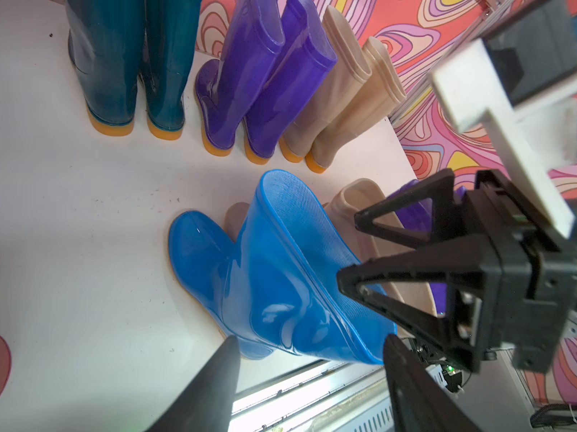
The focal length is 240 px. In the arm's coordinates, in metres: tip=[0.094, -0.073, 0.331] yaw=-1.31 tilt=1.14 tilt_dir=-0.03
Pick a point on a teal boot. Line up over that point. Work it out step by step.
Teal boot: pixel (171, 15)
Going straight down, the gripper lands at: (185, 373)
Offset right in the image ≈ -0.135 m
Offset up in the image ≈ 0.329 m
Image right, in the arm's axes = (cos(yaw), sin(yaw)) = (cos(-1.31), sin(-1.31)) = (0.258, -0.966)
Image up, in the arm's axes = (-sin(yaw), cos(yaw)) = (0.966, 0.258)
Move = offset right × image right + offset up × image up = -0.135 × (0.258, -0.966) + 0.329 × (0.966, 0.258) = (0.283, 0.215) m
Target = tip + move = (0.094, -0.073) + (0.283, 0.215) = (0.377, 0.142) m
Length of the move = √(0.283² + 0.215²) = 0.355 m
Already lined up (within 0.02 m)? 0.355 ≥ 0.02, so no
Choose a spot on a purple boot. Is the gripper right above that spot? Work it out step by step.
Purple boot: pixel (232, 78)
Going straight down, the gripper lands at: (185, 373)
Offset right in the image ≈ -0.054 m (measured in the arm's xy plane; from this camera angle, the point appears right of the landing spot)
Offset up in the image ≈ 0.358 m
Image right, in the arm's axes = (cos(yaw), sin(yaw)) = (cos(-1.31), sin(-1.31)) = (0.258, -0.966)
Image up, in the arm's axes = (-sin(yaw), cos(yaw)) = (0.966, 0.258)
Move = offset right × image right + offset up × image up = -0.054 × (0.258, -0.966) + 0.358 × (0.966, 0.258) = (0.332, 0.145) m
Target = tip + move = (0.094, -0.073) + (0.332, 0.145) = (0.426, 0.072) m
Length of the move = √(0.332² + 0.145²) = 0.362 m
Lined up (within 0.02 m)? 0.362 ≥ 0.02, so no
